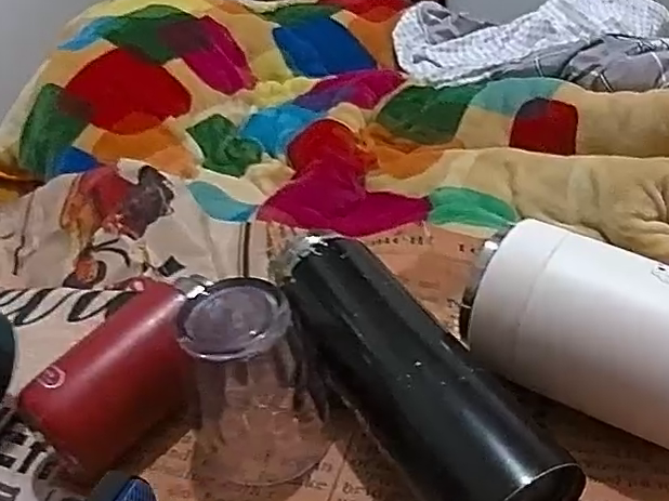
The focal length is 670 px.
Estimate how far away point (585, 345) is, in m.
0.295
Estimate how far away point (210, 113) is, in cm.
81.6
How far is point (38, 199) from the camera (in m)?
0.687
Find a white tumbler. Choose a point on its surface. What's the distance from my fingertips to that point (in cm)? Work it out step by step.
Where the fingertips would meet: pixel (437, 479), depth ≈ 12.9 cm
White tumbler: pixel (588, 324), depth ≈ 29.5 cm
Ahead = object depth - fingertip depth = 29.5 - 12.9 = 16.6 cm
Right of the fingertips ≈ 6.9 cm
Down from the fingertips ≈ -2.3 cm
Total distance = √(ahead² + right² + down²) = √(16.6² + 6.9² + (-2.3)²) = 18.1 cm
